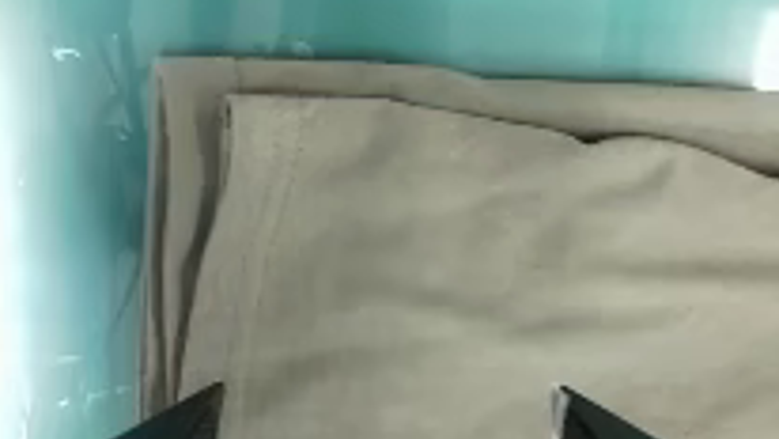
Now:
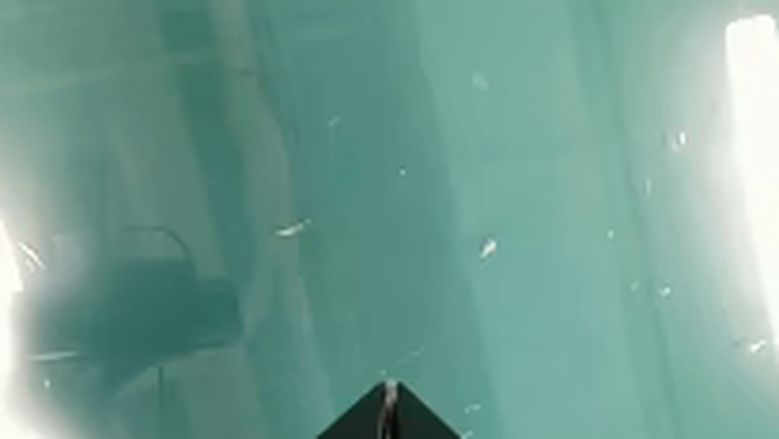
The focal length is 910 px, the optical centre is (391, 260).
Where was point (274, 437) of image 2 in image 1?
out of view
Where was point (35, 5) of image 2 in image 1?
out of view
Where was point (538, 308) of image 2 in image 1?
[275, 355]
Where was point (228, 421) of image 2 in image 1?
out of view
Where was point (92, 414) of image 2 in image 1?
out of view
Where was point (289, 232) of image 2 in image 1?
out of view
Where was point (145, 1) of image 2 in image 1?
out of view
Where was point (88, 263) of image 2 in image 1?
out of view
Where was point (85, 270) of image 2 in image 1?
out of view
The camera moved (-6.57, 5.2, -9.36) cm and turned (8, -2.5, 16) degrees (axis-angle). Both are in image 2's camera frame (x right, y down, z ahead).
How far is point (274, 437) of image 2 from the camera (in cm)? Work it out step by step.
Match in image 1: out of view, so can't triangulate
Depth ~ 32.7 cm
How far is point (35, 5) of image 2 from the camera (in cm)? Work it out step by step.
Match in image 1: out of view, so can't triangulate
Depth ~ 29.1 cm
